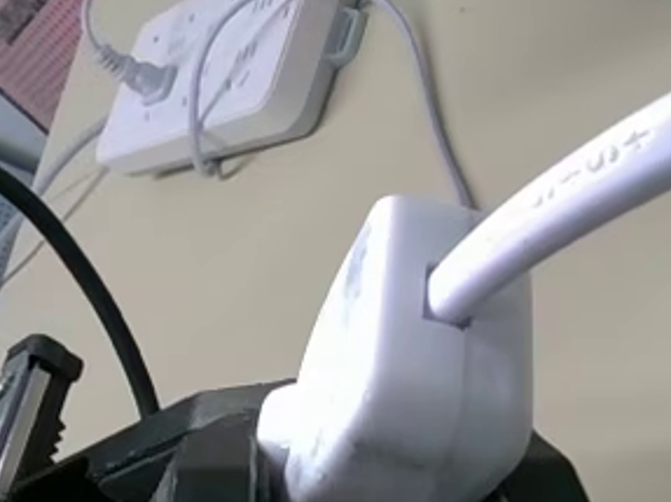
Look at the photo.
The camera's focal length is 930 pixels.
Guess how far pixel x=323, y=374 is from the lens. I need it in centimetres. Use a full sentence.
From the look of it, pixel x=323, y=374 is 7.6 cm from the camera.

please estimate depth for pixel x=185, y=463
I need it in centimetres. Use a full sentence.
The z-distance from the camera to pixel x=185, y=463 is 7.4 cm.

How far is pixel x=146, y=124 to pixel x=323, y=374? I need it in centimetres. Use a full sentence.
Pixel x=146, y=124 and pixel x=323, y=374 sit about 45.2 cm from each other.

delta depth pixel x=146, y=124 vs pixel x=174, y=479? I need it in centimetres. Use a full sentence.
Depth-wise, pixel x=146, y=124 exceeds pixel x=174, y=479 by 43.7 cm.

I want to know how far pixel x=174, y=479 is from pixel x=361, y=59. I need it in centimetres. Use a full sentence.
The segment joining pixel x=174, y=479 and pixel x=361, y=59 has a length of 33.6 cm.

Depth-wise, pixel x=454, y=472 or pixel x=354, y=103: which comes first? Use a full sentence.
Between pixel x=454, y=472 and pixel x=354, y=103, the one more in the foreground is pixel x=454, y=472.

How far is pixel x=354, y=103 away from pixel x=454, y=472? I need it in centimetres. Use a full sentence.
Between pixel x=354, y=103 and pixel x=454, y=472, the distance is 31.9 cm.

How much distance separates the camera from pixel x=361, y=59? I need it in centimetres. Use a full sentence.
The estimated depth of pixel x=361, y=59 from the camera is 39.3 cm.

